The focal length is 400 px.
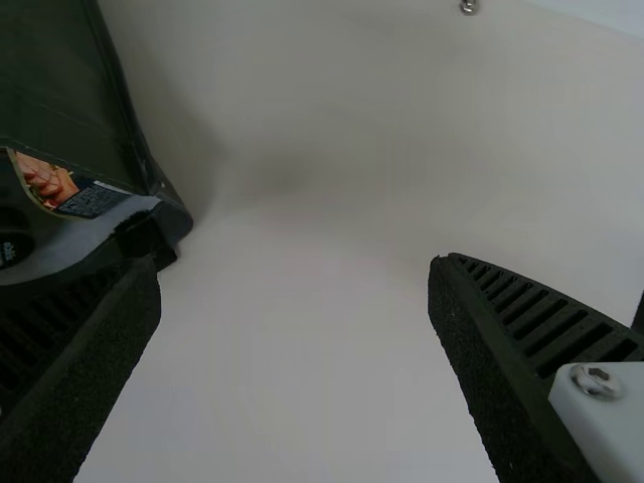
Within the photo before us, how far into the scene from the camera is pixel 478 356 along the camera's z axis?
3.20 inches

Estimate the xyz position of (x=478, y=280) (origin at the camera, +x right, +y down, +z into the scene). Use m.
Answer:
(0.039, 0.010, 0.099)

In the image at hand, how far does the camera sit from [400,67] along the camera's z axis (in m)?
0.266

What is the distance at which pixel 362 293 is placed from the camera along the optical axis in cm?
23.3

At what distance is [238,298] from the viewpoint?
237 mm

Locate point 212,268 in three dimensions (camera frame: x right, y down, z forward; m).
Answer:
(-0.067, 0.017, 0.242)

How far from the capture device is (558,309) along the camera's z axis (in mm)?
85

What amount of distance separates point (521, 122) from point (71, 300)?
0.262m

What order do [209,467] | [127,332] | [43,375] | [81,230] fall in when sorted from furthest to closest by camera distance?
1. [81,230]
2. [209,467]
3. [127,332]
4. [43,375]

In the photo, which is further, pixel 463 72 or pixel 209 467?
pixel 463 72

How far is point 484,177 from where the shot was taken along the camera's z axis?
0.803 ft

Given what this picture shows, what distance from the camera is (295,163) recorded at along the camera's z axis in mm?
255

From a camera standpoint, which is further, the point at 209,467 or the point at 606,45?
the point at 606,45

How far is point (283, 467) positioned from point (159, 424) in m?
0.074

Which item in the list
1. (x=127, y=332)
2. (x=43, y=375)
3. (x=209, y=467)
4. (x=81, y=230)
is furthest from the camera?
(x=81, y=230)

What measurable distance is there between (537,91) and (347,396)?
0.745 feet

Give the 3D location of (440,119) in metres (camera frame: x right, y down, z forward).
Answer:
(0.076, -0.079, 0.255)

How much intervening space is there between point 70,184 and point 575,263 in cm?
28.8

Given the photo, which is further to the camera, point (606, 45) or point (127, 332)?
point (606, 45)

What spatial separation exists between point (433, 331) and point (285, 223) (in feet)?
0.355

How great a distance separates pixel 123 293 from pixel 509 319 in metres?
0.089

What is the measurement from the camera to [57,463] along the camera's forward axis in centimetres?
6.7

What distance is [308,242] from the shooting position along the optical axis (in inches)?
9.53
